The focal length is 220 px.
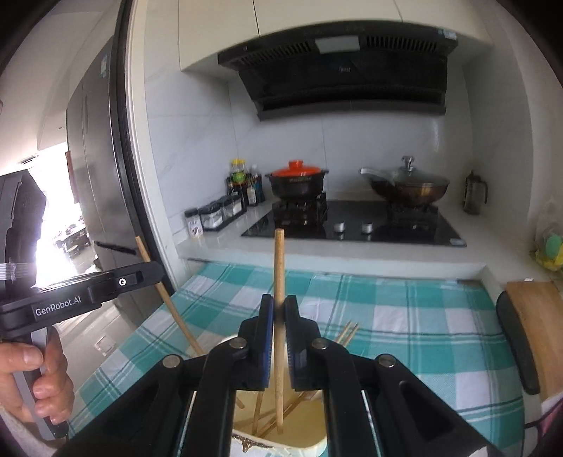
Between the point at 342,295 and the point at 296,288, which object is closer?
the point at 342,295

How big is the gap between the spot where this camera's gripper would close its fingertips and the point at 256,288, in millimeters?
446

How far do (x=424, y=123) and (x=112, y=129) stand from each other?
130.7 cm

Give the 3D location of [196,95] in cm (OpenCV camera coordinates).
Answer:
(-36.4, -66.6, 76.2)

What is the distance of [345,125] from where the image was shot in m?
0.875

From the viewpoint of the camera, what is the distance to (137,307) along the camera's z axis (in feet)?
3.808

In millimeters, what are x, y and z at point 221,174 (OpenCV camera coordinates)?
(-279, -341, 1010)

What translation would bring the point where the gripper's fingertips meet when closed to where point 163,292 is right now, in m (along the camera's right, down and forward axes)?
(-0.099, 0.006, 0.034)

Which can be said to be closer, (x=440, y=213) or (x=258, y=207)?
(x=440, y=213)

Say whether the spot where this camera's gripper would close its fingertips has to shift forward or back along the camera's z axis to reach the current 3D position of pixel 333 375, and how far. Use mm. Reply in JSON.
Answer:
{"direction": "back", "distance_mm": 67}

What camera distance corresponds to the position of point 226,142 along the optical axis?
40.02 inches

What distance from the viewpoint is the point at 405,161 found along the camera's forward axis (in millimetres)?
623

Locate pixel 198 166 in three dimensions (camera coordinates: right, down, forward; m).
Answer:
(-0.342, -0.336, 0.859)

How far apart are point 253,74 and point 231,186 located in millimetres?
556

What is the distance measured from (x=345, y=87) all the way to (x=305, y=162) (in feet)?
1.441

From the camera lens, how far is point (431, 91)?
1.775 feet

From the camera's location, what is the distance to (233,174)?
3.359ft

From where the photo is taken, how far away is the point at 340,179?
100.3 centimetres

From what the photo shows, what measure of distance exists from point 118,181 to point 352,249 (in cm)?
89.4

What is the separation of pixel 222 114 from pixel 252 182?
40.8cm

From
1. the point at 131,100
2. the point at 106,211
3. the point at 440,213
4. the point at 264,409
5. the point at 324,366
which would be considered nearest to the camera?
the point at 324,366

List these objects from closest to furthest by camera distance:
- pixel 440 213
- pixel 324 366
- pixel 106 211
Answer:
pixel 324 366, pixel 440 213, pixel 106 211

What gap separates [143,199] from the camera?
638mm

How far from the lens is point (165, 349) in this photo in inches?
15.35

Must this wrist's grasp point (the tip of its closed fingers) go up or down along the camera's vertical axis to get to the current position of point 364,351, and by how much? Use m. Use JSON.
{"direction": "down", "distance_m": 0.162}

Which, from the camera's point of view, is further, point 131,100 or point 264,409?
point 131,100

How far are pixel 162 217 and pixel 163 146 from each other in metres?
0.269
